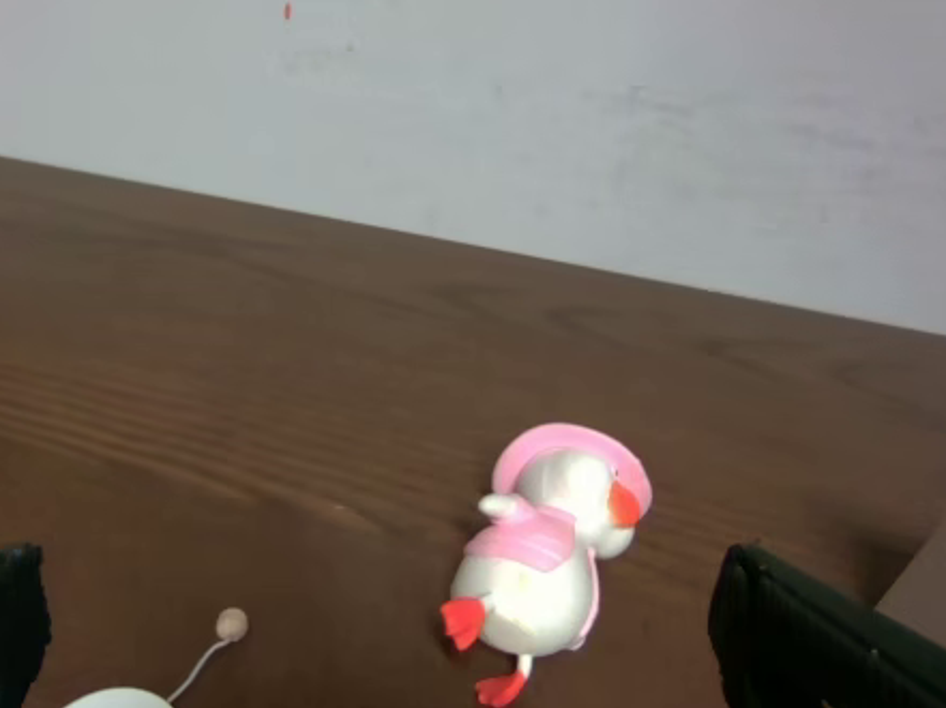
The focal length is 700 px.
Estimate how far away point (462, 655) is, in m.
0.274
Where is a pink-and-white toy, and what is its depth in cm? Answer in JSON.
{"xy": [567, 505], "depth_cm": 28.7}
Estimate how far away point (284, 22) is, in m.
0.556
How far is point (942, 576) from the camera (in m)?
0.286
